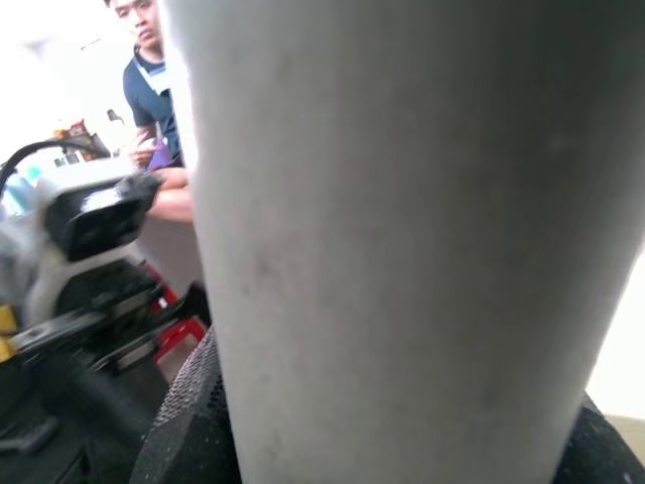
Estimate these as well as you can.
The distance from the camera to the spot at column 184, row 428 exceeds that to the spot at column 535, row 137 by 2 centimetres.
